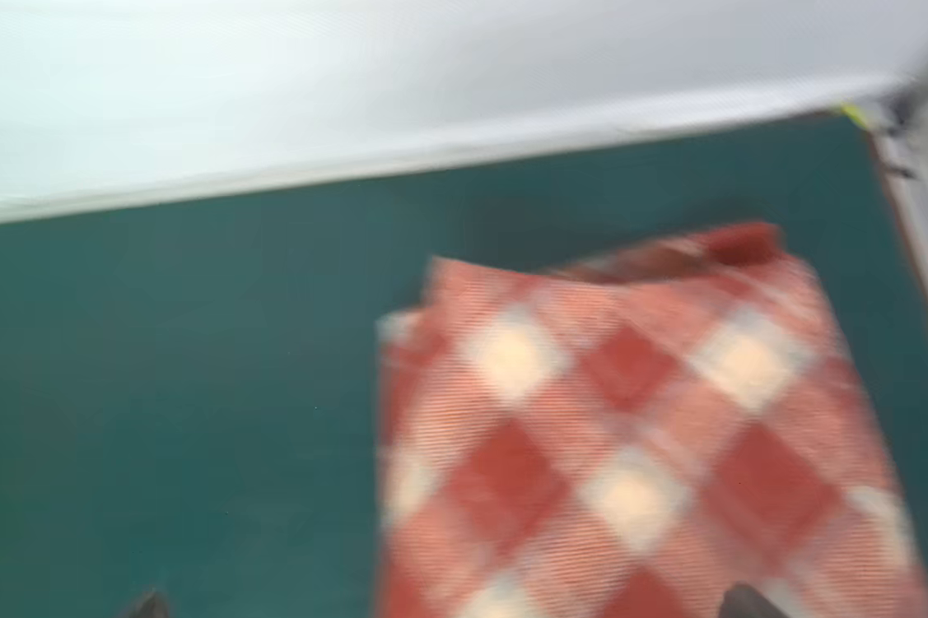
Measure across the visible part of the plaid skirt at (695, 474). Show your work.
Actual span ≈ 25.7 cm
Opposite edges: (380, 509), (889, 454)
Span in pixels = √((889 - 380)² + (509 - 454)²) = 512 px
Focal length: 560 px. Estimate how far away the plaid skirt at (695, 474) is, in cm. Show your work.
Depth = focal length × actual span / span in pixels = 560 × 25.7 / 512 = 28.1 cm
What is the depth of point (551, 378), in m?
0.300
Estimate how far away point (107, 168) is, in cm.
39.6
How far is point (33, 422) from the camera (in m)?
0.374
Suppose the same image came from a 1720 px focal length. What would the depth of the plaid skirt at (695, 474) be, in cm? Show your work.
Depth = focal length × actual span / span in pixels = 1720 × 25.7 / 512 = 86.3 cm
